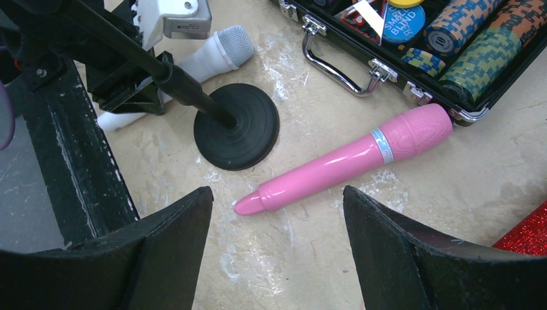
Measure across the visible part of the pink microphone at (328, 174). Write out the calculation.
Real size: about 22.4 cm
Edge pixels: (247, 215), (447, 115)
Size in the image = sqrt((447 - 247)^2 + (215 - 115)^2) = 224 px
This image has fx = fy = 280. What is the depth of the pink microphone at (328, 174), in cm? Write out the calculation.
Distance = focal length * real size / size in the image = 280 * 22.4 / 224 = 28.0 cm
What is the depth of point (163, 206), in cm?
35.8
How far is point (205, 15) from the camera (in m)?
0.248
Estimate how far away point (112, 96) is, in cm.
29.7
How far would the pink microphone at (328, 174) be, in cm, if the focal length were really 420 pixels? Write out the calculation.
Distance = focal length * real size / size in the image = 420 * 22.4 / 224 = 42.0 cm
